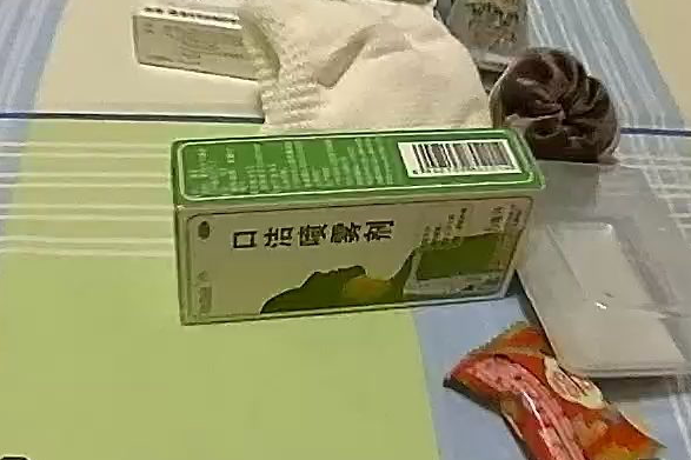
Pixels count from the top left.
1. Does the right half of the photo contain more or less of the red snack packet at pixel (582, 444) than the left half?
More
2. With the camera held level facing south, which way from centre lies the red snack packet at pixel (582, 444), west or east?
West
